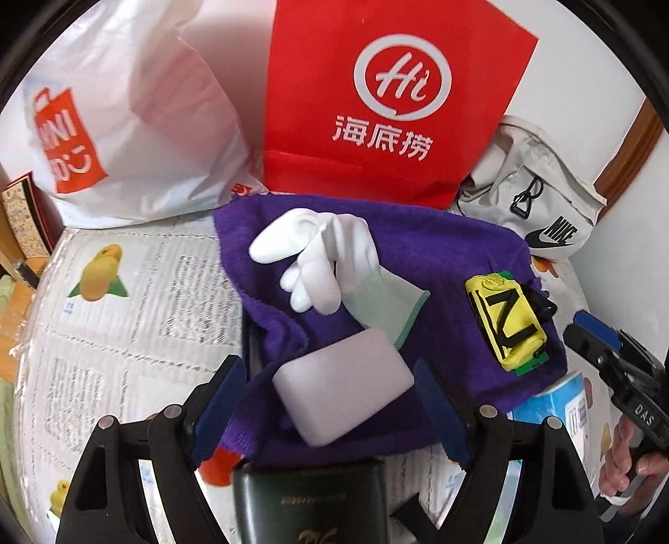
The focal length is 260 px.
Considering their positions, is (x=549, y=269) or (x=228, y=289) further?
(x=549, y=269)

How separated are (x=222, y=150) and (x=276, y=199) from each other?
0.074 m

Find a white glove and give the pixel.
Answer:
(326, 255)

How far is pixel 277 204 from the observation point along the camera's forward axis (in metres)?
0.214

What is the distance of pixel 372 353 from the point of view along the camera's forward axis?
0.156 m

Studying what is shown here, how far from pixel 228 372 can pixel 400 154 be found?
240mm

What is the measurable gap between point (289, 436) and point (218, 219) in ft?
0.568

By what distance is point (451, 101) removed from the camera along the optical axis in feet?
0.545

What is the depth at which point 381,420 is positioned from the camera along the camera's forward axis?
6.64 inches

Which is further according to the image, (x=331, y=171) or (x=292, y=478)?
(x=331, y=171)

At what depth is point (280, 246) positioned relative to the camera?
15.7 centimetres

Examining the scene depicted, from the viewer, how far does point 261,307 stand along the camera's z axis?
0.162 meters

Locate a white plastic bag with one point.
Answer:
(126, 126)

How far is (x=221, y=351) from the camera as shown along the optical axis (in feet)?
0.576

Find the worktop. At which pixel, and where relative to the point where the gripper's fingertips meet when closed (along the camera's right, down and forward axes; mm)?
[126, 318], offset (-173, -11, 36)

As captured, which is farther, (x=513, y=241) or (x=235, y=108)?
(x=513, y=241)

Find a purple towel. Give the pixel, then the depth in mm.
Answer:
(439, 268), 257 mm

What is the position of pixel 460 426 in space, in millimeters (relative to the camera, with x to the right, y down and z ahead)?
(41, 43, 66)

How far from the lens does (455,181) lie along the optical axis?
0.815 ft

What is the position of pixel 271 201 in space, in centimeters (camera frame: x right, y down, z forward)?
(-5.2, -7.9, 21.3)

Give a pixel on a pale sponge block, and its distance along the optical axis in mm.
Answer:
(343, 398), 137 mm

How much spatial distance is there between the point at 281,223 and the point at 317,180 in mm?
129
